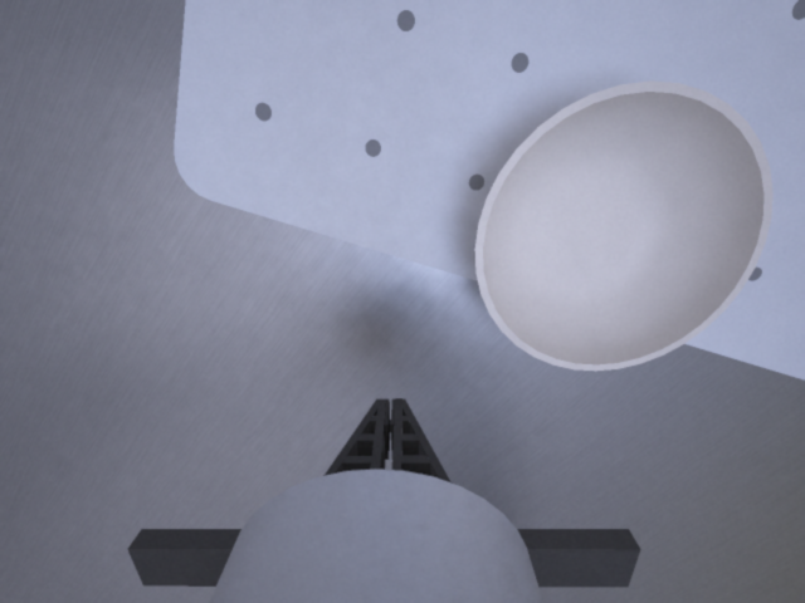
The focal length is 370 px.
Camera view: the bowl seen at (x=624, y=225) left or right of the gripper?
right
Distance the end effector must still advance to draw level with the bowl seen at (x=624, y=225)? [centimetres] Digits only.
5.1
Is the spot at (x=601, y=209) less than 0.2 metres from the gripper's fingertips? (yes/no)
Yes.
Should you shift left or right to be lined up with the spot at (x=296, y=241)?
left
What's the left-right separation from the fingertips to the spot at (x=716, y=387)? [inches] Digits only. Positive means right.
+6.9
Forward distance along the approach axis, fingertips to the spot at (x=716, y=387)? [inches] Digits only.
2.1
